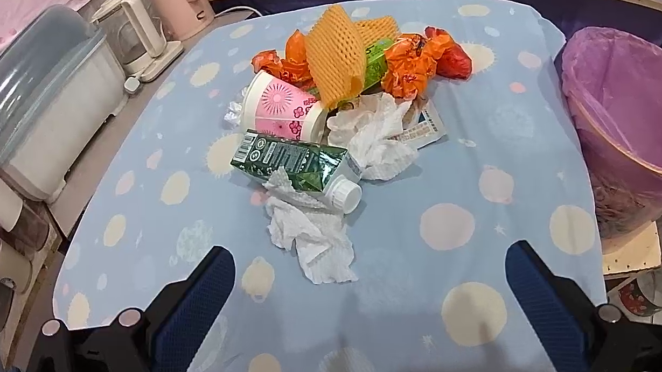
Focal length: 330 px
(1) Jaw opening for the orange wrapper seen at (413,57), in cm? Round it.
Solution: 6cm
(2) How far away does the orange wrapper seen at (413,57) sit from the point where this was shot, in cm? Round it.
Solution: 37cm
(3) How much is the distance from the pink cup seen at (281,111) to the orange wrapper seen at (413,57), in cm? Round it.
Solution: 16cm
